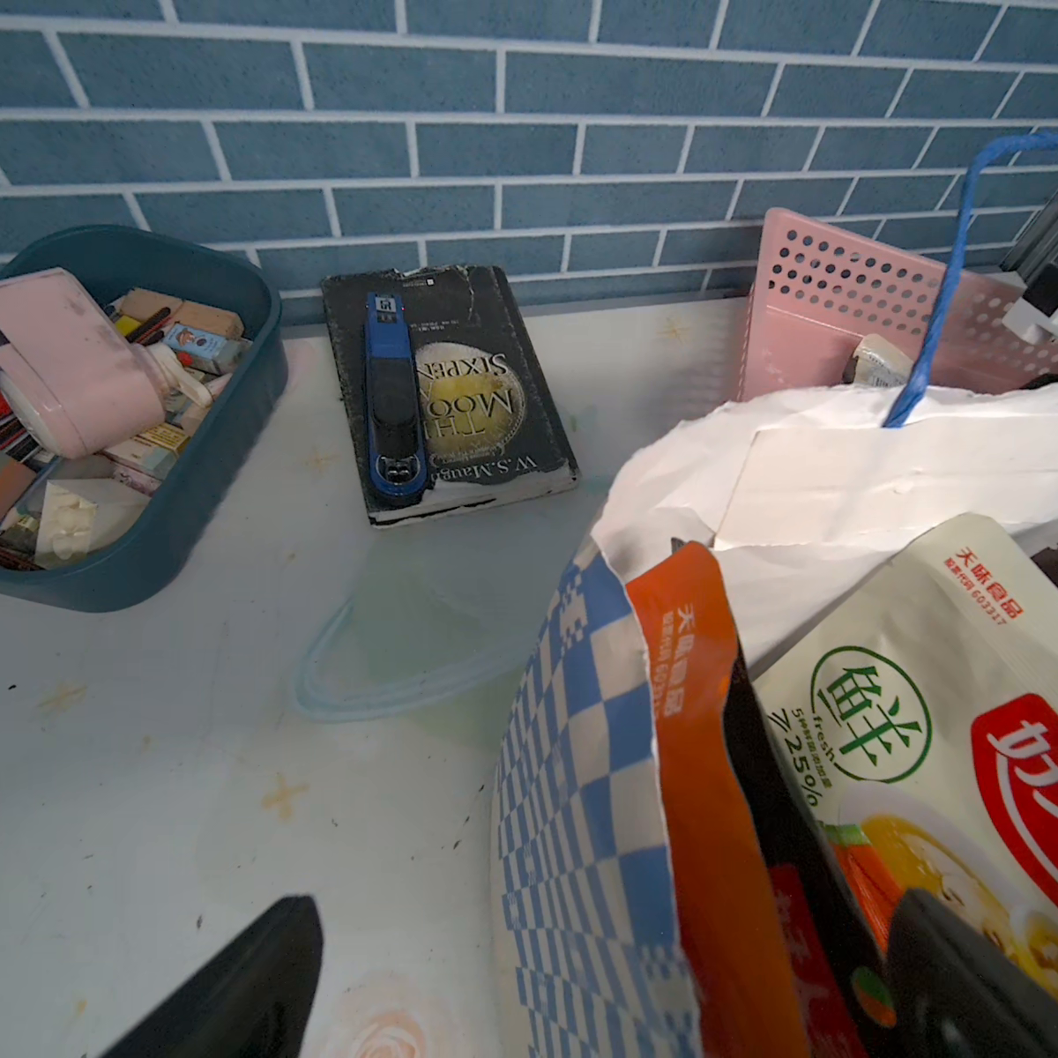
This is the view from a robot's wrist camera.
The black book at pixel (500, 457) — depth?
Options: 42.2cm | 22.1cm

42.2cm

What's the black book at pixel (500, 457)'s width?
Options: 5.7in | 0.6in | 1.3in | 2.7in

5.7in

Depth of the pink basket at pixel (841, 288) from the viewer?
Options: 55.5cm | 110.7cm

55.5cm

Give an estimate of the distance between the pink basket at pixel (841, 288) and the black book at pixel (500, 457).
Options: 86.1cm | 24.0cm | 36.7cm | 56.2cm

36.7cm

